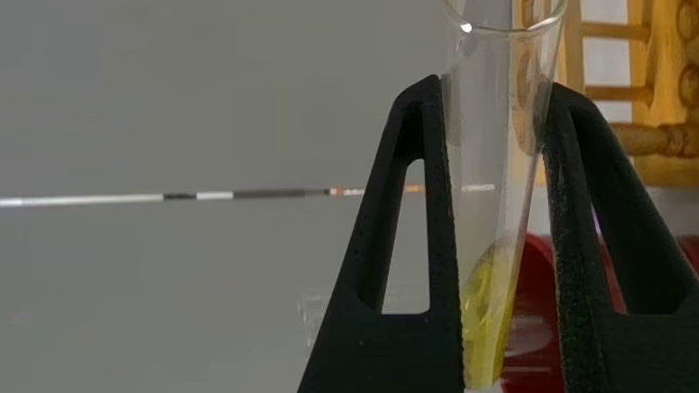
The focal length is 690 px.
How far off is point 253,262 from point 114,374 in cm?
10.1

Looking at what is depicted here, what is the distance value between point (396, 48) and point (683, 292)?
0.392m

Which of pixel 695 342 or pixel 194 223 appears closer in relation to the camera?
pixel 695 342

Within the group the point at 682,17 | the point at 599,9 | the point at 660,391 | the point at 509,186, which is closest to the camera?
the point at 660,391

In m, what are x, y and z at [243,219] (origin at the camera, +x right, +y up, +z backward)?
(-0.064, -0.013, -0.444)

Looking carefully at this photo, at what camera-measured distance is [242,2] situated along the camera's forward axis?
43.7cm

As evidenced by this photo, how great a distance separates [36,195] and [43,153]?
0.025 m

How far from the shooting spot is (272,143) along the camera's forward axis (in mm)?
445

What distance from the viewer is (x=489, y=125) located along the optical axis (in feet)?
0.379

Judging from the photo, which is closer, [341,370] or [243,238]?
[341,370]

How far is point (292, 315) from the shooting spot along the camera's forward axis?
1.489ft

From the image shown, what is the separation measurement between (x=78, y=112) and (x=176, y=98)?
56mm

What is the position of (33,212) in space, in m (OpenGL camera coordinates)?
(-0.181, -0.008, -0.424)

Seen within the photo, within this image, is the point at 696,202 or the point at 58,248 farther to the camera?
the point at 58,248

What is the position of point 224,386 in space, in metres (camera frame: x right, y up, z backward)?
(-0.075, -0.116, -0.448)

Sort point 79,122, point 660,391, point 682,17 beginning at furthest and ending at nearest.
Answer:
point 79,122 > point 682,17 > point 660,391

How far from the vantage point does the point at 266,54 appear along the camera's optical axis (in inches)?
17.38

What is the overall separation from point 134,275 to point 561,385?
26.1 centimetres

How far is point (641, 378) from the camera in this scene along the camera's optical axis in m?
0.072

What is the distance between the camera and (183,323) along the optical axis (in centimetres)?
44.2

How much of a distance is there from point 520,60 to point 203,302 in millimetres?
368

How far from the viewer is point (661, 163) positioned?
11.76 inches

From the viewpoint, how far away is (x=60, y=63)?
42.2 cm
